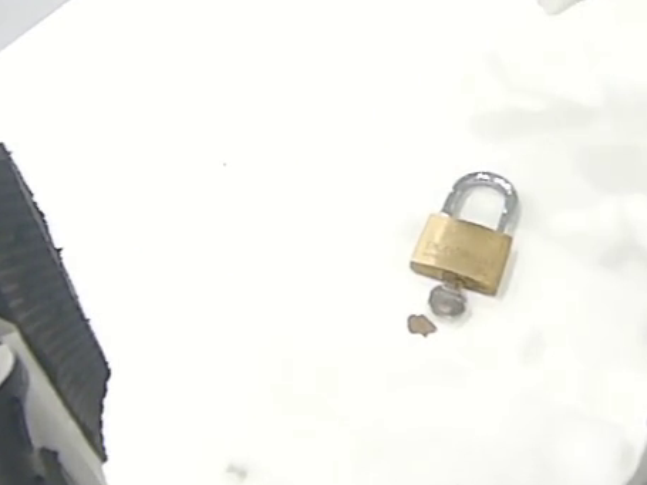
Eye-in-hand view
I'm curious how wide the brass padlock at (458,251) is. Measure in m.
0.040m
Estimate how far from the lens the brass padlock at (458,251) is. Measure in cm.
33.6cm
